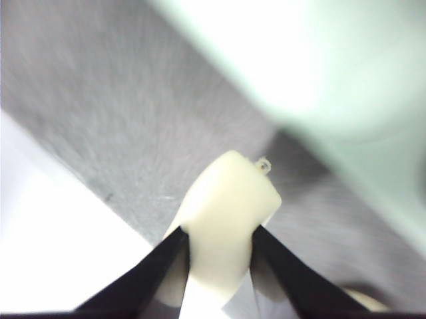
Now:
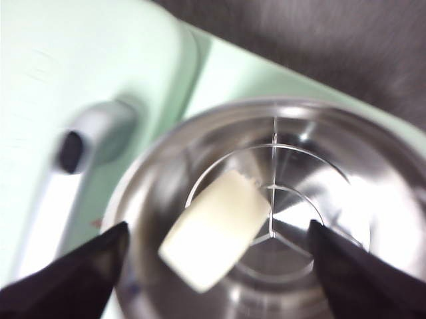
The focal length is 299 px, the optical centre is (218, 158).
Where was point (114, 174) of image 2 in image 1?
out of view
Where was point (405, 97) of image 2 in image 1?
out of view
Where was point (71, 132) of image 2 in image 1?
out of view
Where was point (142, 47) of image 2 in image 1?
out of view
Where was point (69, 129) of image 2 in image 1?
out of view
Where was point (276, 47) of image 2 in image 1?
out of view
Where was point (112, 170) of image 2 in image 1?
out of view
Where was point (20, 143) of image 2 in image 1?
out of view
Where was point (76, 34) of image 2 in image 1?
out of view
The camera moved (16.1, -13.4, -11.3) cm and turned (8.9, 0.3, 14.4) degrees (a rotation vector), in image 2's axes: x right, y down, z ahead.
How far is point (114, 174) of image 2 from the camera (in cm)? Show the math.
Match in image 1: out of view, so can't triangulate
Depth ≈ 19.3 cm
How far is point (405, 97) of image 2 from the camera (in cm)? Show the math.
Match in image 1: out of view, so can't triangulate
Depth ≈ 23.6 cm
